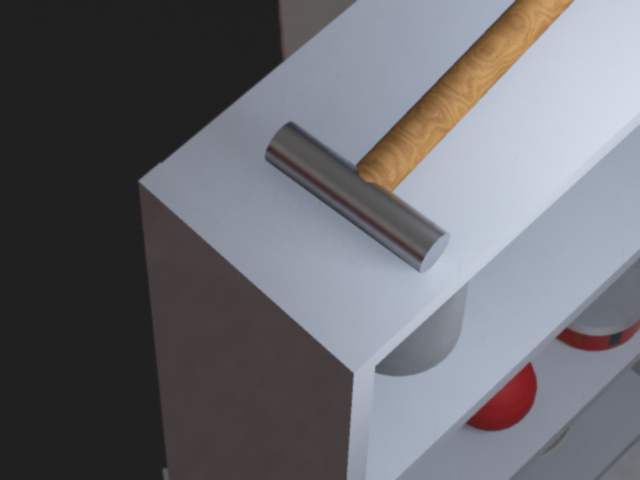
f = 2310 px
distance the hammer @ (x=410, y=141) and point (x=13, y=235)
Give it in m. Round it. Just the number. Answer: 1.6
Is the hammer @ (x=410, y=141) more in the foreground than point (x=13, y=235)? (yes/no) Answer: Yes
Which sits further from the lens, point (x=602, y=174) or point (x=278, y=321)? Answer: point (x=602, y=174)
